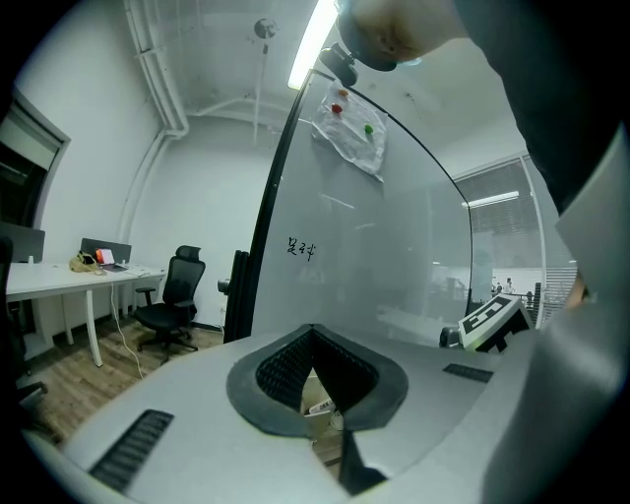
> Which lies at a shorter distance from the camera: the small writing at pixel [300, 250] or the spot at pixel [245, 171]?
The small writing at pixel [300, 250]
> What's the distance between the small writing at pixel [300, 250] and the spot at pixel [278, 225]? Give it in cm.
5.4 centimetres
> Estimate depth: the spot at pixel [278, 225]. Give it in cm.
22.9 centimetres
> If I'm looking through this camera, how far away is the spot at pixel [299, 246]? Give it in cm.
24.2 centimetres
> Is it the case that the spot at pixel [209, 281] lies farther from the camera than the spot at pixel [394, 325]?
Yes
